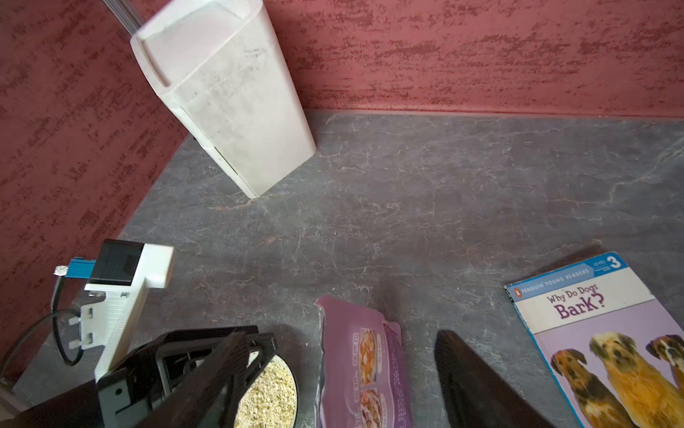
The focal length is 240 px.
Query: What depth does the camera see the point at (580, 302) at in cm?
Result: 32.5 centimetres
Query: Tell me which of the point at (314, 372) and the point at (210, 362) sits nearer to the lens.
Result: the point at (210, 362)
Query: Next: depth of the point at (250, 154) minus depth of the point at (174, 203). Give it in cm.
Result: -12.0 centimetres
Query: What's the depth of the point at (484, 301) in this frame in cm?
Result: 35.8 centimetres
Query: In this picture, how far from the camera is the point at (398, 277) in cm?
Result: 39.9 centimetres
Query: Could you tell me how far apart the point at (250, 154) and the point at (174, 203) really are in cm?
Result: 27.1 centimetres
